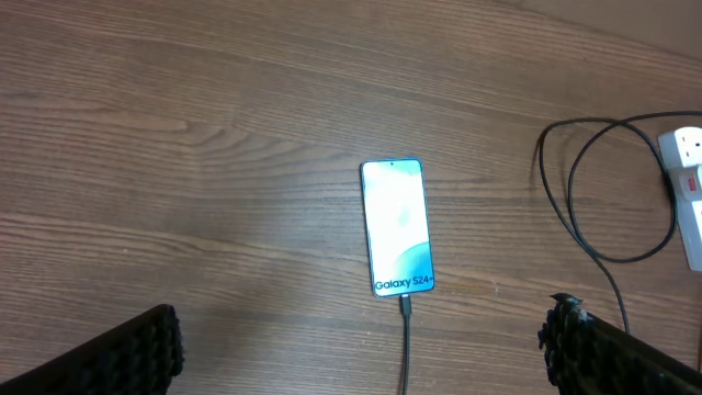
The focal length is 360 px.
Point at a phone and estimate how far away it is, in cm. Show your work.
Position in the image: (391, 176)
Edge pixels: (390, 160), (404, 293)
Span in the image = sqrt((404 - 390)^2 + (293 - 160)^2) = 134 px
True span: about 15.5 cm
Distance = focal length * true span / span in the image = 360 * 15.5 / 134 = 41.6 cm
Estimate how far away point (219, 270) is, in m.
0.379
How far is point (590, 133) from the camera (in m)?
0.502
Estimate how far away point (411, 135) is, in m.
0.444
